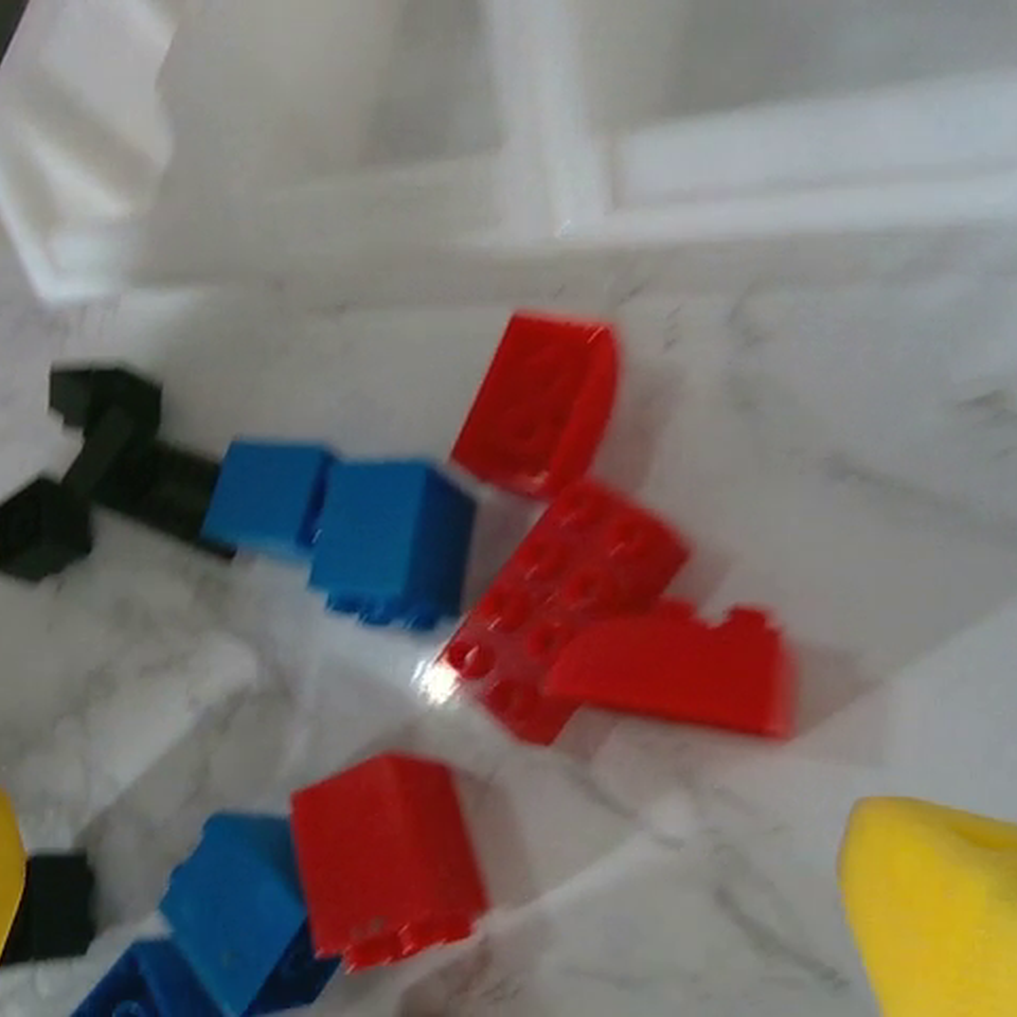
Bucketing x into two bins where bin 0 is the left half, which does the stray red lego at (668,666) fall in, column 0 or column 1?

column 1

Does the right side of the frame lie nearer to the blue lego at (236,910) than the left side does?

no

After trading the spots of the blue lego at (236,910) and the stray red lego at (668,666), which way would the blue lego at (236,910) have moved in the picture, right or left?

right

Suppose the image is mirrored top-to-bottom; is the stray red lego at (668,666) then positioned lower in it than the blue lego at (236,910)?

yes

